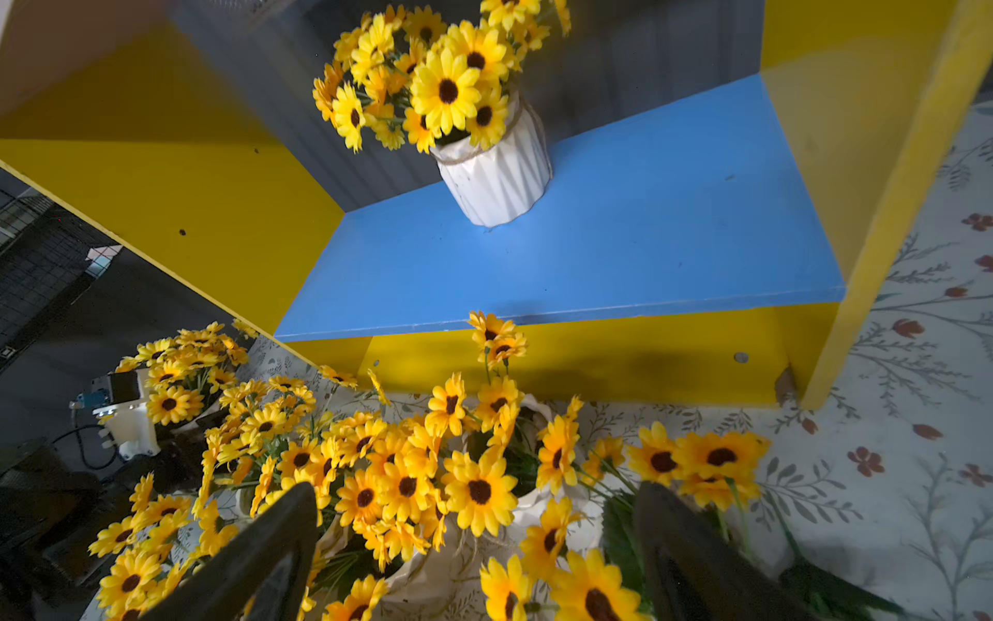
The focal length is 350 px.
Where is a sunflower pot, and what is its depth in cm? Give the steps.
Pixel: (498, 179)
Edges: (454, 197), (544, 133)
Apparent span = √((544 - 454)² + (197 - 133)²) = 110 px
True span ≈ 9.3 cm
Distance = focal length · true span / apparent span = 350 · 9.3 / 110 = 29.6 cm
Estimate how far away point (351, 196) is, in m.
0.710
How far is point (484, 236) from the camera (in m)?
0.328
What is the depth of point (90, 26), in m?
0.270
